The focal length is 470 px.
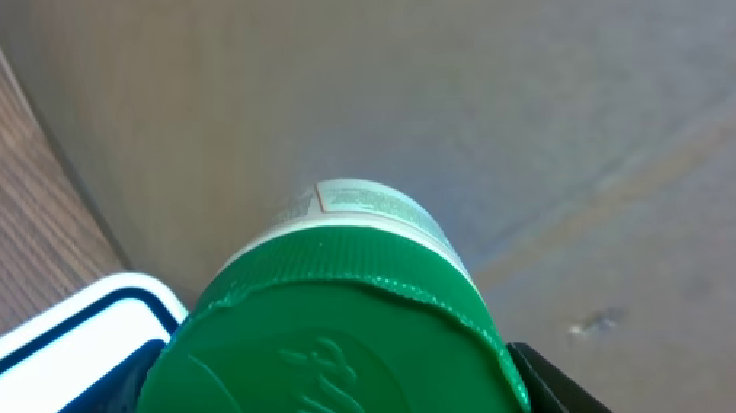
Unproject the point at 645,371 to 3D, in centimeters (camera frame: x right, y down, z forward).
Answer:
(10.6, 6.3, 18.5)

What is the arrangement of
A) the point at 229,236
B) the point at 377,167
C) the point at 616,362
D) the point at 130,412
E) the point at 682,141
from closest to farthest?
1. the point at 130,412
2. the point at 682,141
3. the point at 616,362
4. the point at 377,167
5. the point at 229,236

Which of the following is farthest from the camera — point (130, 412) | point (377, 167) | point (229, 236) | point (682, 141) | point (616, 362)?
point (229, 236)

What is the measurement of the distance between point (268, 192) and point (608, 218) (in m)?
0.17

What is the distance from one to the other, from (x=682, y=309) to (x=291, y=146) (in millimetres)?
183

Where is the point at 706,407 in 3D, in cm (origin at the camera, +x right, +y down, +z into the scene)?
(12.3, 7.3, 17.7)

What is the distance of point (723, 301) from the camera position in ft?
0.55

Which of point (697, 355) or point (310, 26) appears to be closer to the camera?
point (697, 355)

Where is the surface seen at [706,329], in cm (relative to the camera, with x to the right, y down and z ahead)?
(12.0, 4.3, 17.1)

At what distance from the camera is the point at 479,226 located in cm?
20.5

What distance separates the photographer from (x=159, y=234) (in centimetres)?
32.2

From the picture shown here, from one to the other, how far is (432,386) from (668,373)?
154 mm

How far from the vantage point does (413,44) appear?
0.661 feet

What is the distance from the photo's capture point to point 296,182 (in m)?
0.25

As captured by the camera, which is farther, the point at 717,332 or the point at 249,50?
the point at 249,50

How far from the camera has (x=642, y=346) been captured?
18.4cm

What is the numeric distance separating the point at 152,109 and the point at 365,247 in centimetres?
27.2

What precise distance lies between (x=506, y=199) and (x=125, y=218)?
26.9cm

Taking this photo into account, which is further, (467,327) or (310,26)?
(310,26)

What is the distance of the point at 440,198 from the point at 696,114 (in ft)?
0.32

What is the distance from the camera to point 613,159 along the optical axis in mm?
174

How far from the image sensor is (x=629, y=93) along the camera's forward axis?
0.17 m

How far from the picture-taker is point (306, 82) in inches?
9.21
